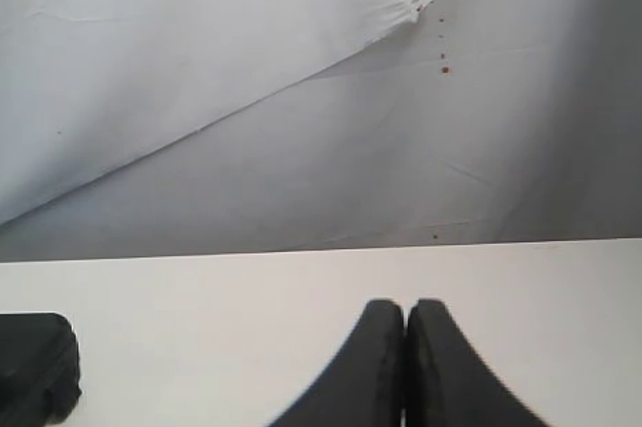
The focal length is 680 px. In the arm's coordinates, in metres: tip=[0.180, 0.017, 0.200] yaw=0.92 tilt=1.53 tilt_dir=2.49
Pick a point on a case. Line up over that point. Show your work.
Case: pixel (3, 379)
Going straight down, the gripper lands: below the picture
Gap right in the picture ~ -0.248 m
Gap up in the picture ~ 0.253 m
Picture right, in the arm's axes = (cos(yaw), sin(yaw)) = (cos(0.92), sin(0.92)) = (0.606, 0.796)
Picture up, in the arm's axes = (-sin(yaw), cos(yaw)) = (-0.796, 0.606)
Move = gap right * picture right + gap up * picture up = -0.248 * (0.606, 0.796) + 0.253 * (-0.796, 0.606) = (-0.352, -0.044) m
Goal = tip + move = (0.180, 0.017) + (-0.352, -0.044) = (-0.172, -0.027) m
Length of the move = sqrt((-0.352)**2 + (-0.044)**2) = 0.355 m
Lined up before the move (within 0.02 m)? 0.355 >= 0.02, so no
